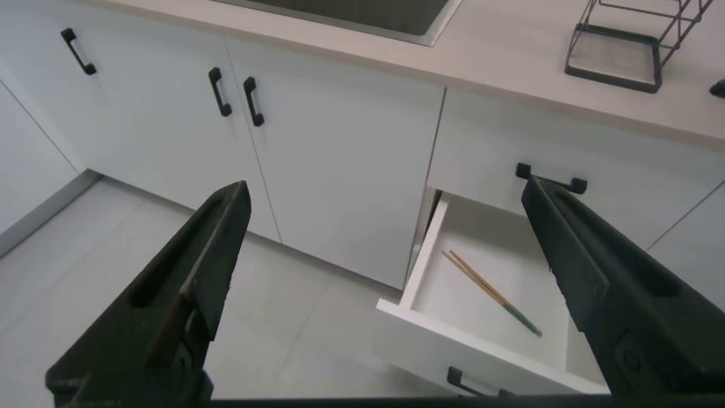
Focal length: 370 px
est. distance the surface at (x=617, y=108) to the surface at (x=525, y=337) - 41.2 cm.
the surface at (x=711, y=186) / the surface at (x=322, y=120) distance - 54.9 cm.
the surface at (x=482, y=128) camera range - 53.5 cm.
the surface at (x=432, y=87) depth (from camera) - 51.7 cm.
the surface at (x=617, y=108) depth (from camera) - 45.1 cm.
the surface at (x=381, y=252) z-depth - 88.7 cm.
